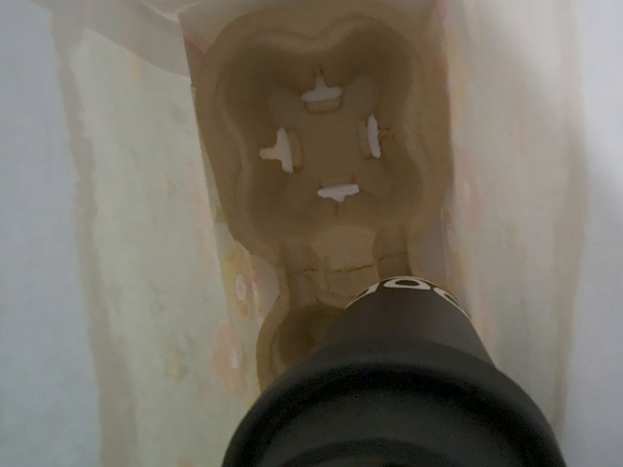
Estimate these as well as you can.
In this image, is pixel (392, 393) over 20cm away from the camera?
no
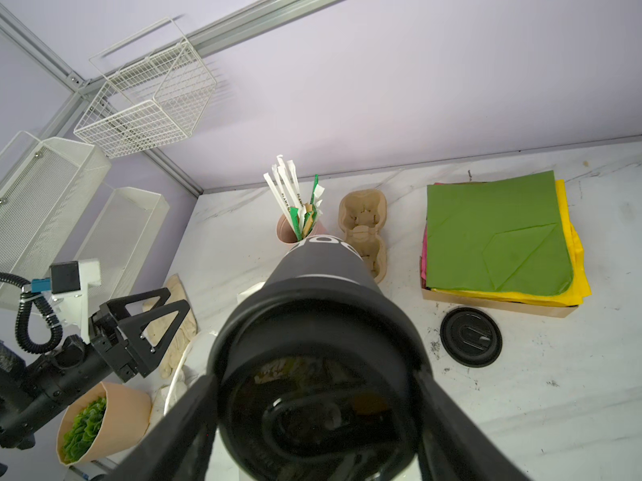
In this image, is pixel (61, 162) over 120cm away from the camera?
no
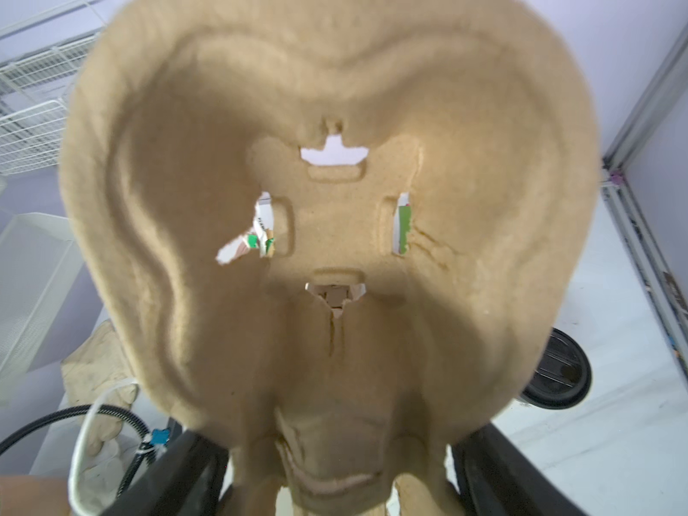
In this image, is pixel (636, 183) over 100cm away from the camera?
no
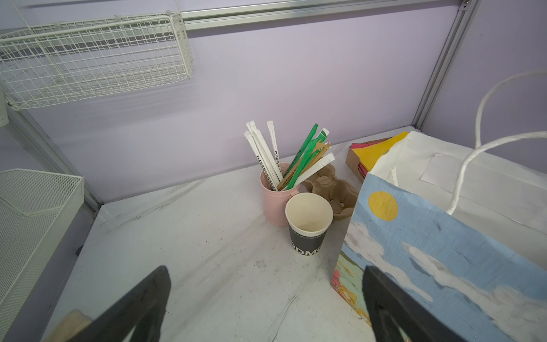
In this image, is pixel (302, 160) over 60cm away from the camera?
no
